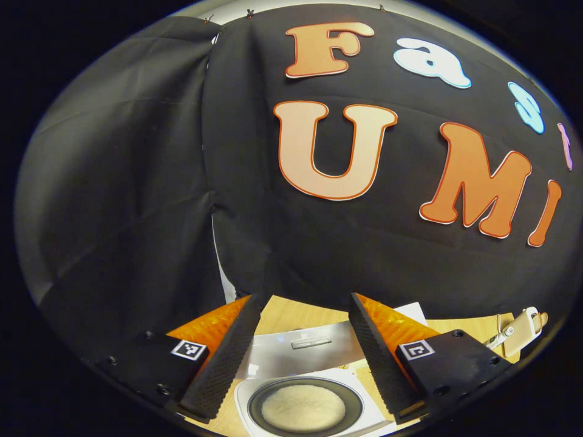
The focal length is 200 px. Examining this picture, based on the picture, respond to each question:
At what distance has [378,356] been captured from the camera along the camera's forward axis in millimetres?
67

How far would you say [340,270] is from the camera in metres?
0.61

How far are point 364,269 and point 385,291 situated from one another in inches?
5.36

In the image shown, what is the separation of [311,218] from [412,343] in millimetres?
521

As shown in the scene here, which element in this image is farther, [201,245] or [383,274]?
[201,245]

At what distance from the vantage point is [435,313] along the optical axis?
521 mm

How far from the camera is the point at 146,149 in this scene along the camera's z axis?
39.2 centimetres

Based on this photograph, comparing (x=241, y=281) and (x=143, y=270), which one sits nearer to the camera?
(x=143, y=270)

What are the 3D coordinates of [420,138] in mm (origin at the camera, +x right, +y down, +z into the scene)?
(302, -221, 349)

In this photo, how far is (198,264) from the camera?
676mm

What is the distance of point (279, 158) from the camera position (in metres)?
0.54

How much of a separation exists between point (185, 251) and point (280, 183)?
425 millimetres

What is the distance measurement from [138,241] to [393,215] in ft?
2.35

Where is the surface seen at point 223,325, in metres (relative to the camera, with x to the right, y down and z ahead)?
(-0.044, 0.075, 0.100)

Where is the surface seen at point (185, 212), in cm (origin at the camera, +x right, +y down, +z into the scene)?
(-35.8, -2.3, 58.5)

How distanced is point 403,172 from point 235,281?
86.0 centimetres

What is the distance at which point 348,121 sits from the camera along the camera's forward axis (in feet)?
1.34

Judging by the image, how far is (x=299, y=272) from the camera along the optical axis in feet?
2.31

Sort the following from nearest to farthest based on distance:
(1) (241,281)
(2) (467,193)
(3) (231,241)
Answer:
(2) (467,193), (3) (231,241), (1) (241,281)

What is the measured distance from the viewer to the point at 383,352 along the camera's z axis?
0.06m

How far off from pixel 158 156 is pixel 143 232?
247 mm

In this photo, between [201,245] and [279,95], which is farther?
[201,245]

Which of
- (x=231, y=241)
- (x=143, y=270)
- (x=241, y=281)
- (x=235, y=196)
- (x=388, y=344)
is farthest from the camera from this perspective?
(x=241, y=281)
